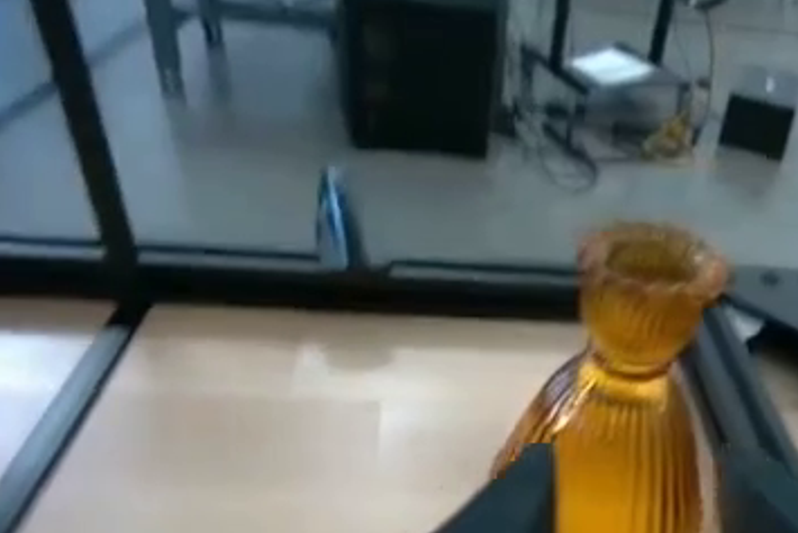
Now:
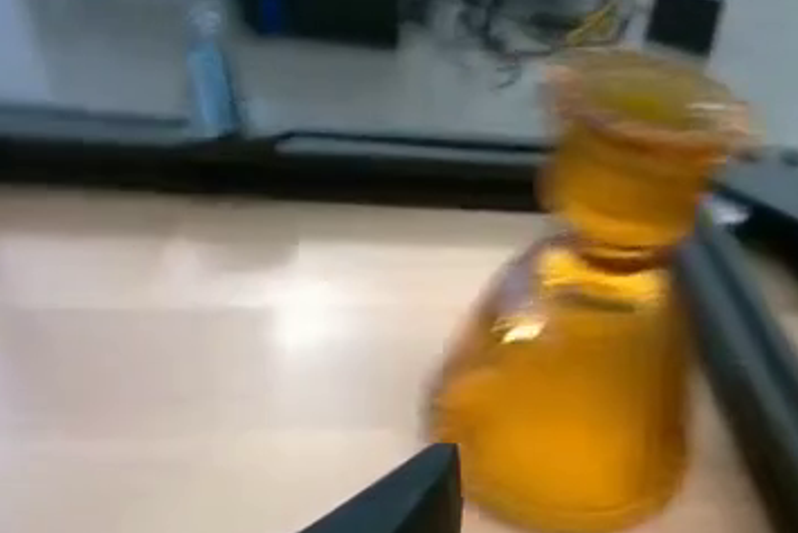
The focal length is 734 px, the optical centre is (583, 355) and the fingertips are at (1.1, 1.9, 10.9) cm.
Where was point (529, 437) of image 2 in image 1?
[568, 504]
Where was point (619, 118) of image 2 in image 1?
[625, 272]
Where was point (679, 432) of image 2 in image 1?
[692, 506]
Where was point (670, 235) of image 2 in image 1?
[670, 354]
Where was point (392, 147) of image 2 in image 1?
[474, 273]
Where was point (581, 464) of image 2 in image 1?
[608, 529]
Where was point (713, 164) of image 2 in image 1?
[698, 305]
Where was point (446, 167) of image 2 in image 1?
[517, 289]
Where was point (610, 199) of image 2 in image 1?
[621, 329]
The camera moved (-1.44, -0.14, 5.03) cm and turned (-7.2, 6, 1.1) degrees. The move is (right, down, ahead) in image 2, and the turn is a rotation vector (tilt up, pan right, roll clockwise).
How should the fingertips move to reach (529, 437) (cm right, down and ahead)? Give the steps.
In image 1: (568, 504)
Lens distortion: small
Corrected for the turn = (568, 504) rotated by (7.2, -6, -1.1) degrees = (493, 412)
Parallax in x = 493 − 529 = -36 px
Pixels from centre = 493 − 583 = -90 px
Depth = (focal length × move right − pixels from centre × move ahead) / parallax = (734 × (-1.44) − (-90) × 5.03) / (-36) = (-1056.96 − (-452.7)) / (-36) = -604.26 / (-36) = 16.8 cm
Right of the camera = (x − centre x) × depth / focal length = (529 − 583) × 16.8 / 734 = -1.2 cm
Down from the camera = (y − centre y) × depth / focal length = (437 − 355) × 16.8 / 734 = 1.9 cm
Offset = (right, down, depth) − fingertips = (-1.2, 1.9, 16.8) − (1.1, 1.9, 10.9) = (-2.3, 0.0, 5.9) cm
Would the fingertips close on that exact spot? no
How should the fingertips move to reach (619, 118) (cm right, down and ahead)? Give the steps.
In image 1: (625, 272)
Lens distortion: small
Corrected for the turn = (625, 272) rotated by (7.2, -6, -1.1) degrees = (546, 177)
Parallax in x = 546 − 619 = -73 px
Pixels from centre = 546 − 583 = -37 px
Depth = (focal length × move right − pixels from centre × move ahead) / parallax = (734 × (-1.44) − (-37) × 5.03) / (-73) = (-1056.96 − (-186.11)) / (-73) = -870.85 / (-73) = 11.9 cm
Right of the camera = (x − centre x) × depth / focal length = (619 − 583) × 11.9 / 734 = 0.6 cm
Down from the camera = (y − centre y) × depth / focal length = (118 − 355) × 11.9 / 734 = -3.8 cm
Offset = (right, down, depth) − fingertips = (0.6, -3.8, 11.9) − (1.1, 1.9, 10.9) = (-0.5, -5.7, 1.0) cm
Would the fingertips close on that exact spot? no
